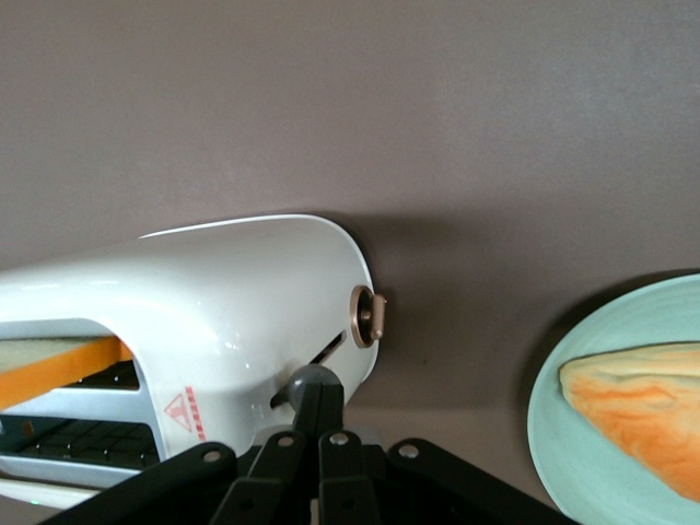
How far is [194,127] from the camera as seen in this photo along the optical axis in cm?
32.7

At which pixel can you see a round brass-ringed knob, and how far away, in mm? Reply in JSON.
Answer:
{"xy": [368, 315], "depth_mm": 268}

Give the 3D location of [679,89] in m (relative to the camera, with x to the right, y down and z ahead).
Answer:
(0.175, -0.094, 0.225)

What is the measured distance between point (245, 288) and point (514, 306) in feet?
0.592

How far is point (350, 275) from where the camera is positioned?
10.65 inches

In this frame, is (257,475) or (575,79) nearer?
(257,475)

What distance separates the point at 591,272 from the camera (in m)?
0.258

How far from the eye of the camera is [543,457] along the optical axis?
0.278 metres

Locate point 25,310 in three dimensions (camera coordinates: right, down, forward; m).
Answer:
(-0.152, 0.022, 0.193)

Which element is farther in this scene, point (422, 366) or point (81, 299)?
point (422, 366)

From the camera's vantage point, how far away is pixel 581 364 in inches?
10.08

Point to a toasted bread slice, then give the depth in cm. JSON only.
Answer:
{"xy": [645, 398], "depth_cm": 22.8}

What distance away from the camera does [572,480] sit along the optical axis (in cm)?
28.0

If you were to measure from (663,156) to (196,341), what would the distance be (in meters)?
0.261

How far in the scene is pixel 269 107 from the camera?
0.304m

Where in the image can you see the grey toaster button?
(311, 380)

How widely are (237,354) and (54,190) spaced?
340 mm

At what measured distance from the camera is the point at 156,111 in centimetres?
33.5

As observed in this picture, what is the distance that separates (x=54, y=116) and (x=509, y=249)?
400 mm

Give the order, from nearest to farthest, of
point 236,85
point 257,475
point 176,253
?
1. point 257,475
2. point 176,253
3. point 236,85
